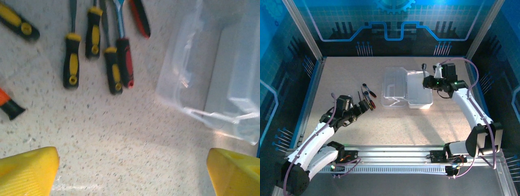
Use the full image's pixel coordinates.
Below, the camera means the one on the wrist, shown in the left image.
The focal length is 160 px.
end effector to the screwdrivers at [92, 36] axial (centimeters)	12.4
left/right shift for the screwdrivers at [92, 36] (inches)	left by 1.8
